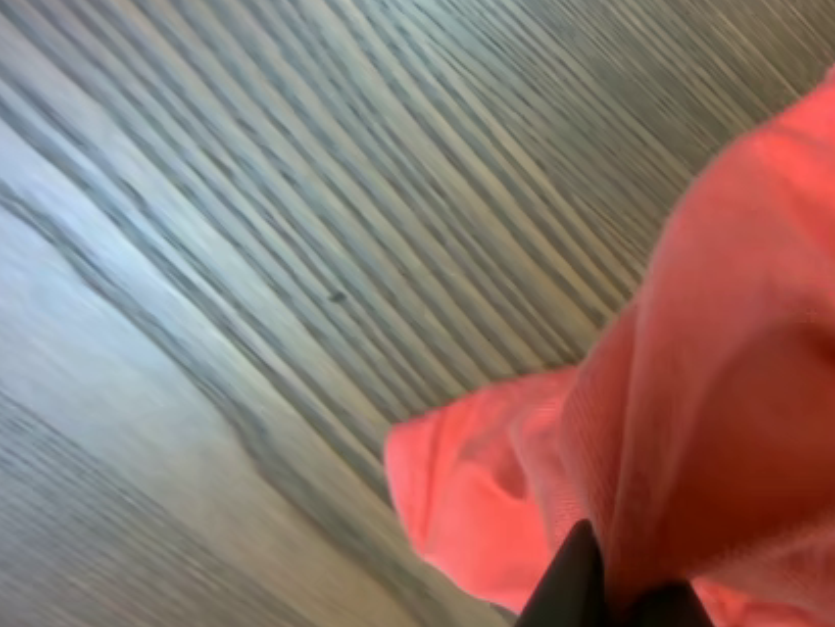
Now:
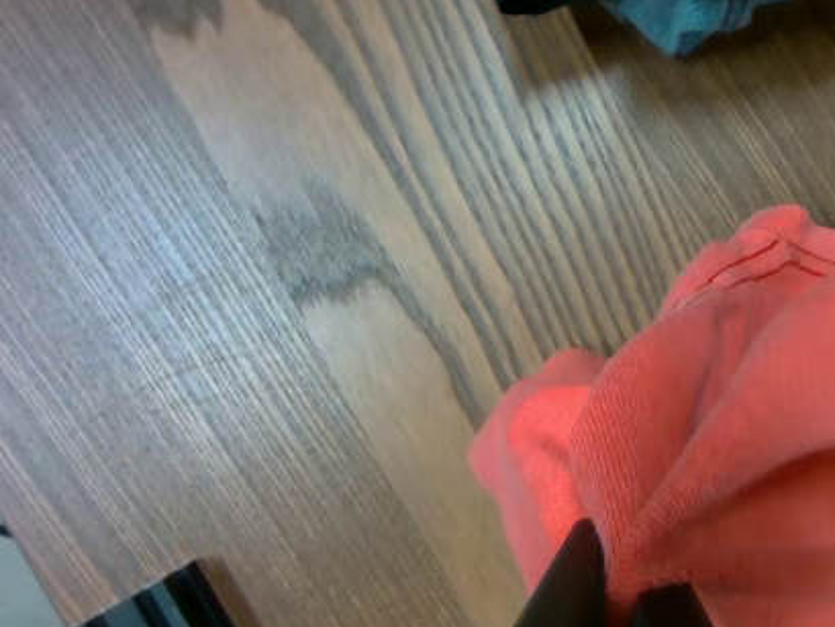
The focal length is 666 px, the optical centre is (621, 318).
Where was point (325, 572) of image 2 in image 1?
[16, 557]
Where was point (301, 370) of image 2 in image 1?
out of view
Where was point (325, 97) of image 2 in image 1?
out of view
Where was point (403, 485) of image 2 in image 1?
[68, 422]
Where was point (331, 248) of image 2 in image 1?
out of view
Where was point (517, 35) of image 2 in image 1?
out of view
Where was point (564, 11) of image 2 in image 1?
out of view
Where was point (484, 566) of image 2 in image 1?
[221, 494]
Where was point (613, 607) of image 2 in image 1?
on the gripper
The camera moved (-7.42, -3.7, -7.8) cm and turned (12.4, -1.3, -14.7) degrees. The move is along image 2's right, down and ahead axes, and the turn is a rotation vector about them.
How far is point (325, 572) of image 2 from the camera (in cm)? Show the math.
In image 1: (16, 557)
Lens distortion: too large to triangulate
Depth by eye ≈ 26.1 cm
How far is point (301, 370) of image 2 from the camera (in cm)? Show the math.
In image 1: out of view, so can't triangulate
Depth by eye ≈ 26.0 cm
